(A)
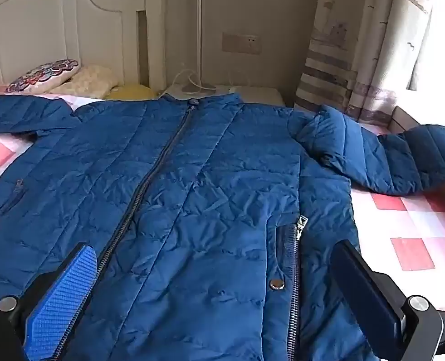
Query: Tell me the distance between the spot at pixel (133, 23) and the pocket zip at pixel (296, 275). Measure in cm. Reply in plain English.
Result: The distance of the spot at pixel (133, 23) from the pocket zip at pixel (296, 275) is about 124.2 centimeters.
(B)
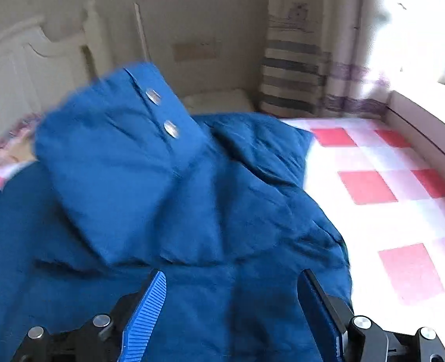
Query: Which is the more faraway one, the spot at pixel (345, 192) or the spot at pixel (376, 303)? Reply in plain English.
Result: Of the two, the spot at pixel (345, 192) and the spot at pixel (376, 303), the farther is the spot at pixel (345, 192).
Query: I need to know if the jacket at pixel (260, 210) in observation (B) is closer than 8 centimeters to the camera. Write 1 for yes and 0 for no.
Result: 0
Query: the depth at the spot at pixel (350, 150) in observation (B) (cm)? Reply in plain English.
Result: The spot at pixel (350, 150) in observation (B) has a depth from the camera of 28.9 centimeters.
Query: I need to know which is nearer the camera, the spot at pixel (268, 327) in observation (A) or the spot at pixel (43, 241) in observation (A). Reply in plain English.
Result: The nearer to the camera, of the spot at pixel (268, 327) in observation (A) and the spot at pixel (43, 241) in observation (A), is the spot at pixel (268, 327) in observation (A).
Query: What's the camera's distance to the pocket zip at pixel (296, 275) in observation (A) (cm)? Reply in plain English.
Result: From the lens, the pocket zip at pixel (296, 275) in observation (A) is about 24.3 centimeters away.
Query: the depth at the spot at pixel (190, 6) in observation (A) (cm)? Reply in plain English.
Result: The camera sees the spot at pixel (190, 6) in observation (A) at a depth of 104.5 centimeters.
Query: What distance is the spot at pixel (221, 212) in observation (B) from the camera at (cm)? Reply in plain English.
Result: Relative to the camera, the spot at pixel (221, 212) in observation (B) sits at a depth of 17.6 centimeters.
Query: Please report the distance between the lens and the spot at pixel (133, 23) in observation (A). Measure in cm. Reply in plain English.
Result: The depth of the spot at pixel (133, 23) in observation (A) is 107.3 centimeters.
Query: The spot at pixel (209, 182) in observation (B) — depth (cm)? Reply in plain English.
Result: The spot at pixel (209, 182) in observation (B) is at a depth of 20.0 centimeters.
